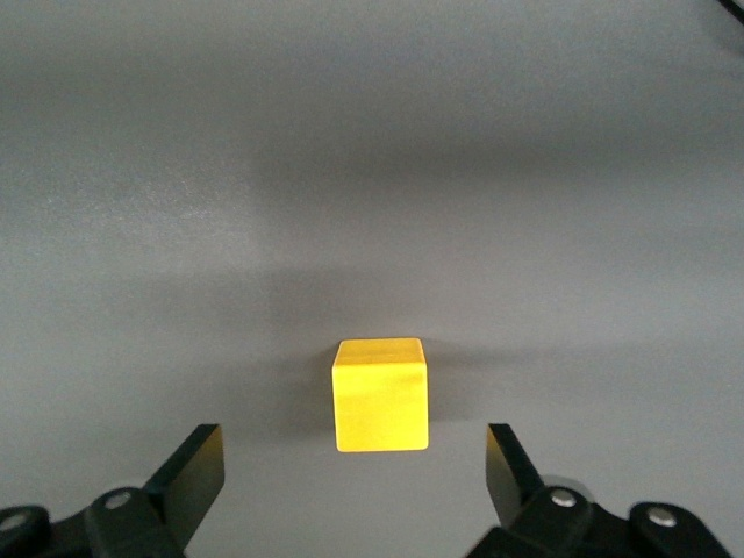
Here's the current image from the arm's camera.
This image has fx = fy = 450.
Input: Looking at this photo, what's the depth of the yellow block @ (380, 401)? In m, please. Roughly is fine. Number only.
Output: 0.24
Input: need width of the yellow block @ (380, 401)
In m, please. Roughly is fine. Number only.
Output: 0.05
